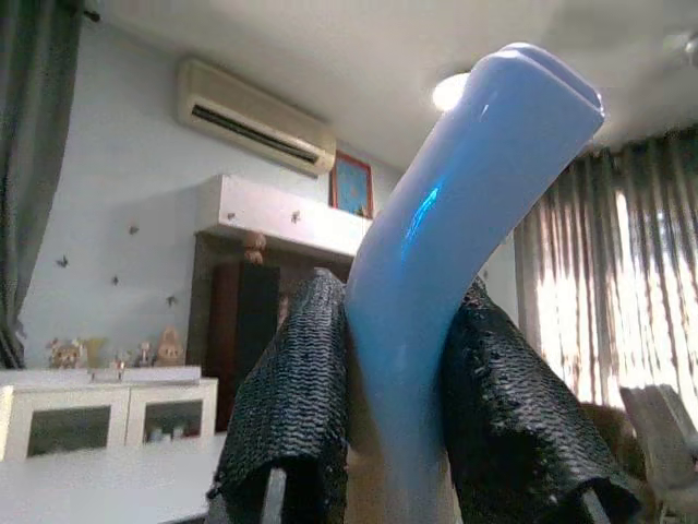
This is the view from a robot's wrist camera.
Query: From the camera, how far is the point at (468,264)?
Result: 77 millimetres
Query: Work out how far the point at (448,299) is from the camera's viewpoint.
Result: 76 millimetres
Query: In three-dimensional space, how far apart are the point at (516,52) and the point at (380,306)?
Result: 49 millimetres
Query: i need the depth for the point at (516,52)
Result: 75 millimetres
